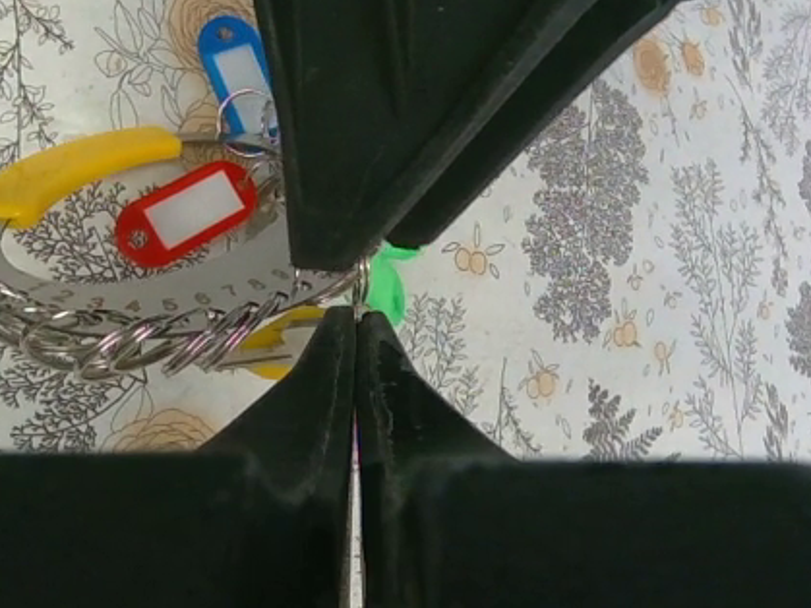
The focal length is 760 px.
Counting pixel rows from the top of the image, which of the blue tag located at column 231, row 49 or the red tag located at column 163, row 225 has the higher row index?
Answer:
The red tag.
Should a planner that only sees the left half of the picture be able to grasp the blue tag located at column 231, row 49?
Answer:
Yes.
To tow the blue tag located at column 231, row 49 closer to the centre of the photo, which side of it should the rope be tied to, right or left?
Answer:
Right.
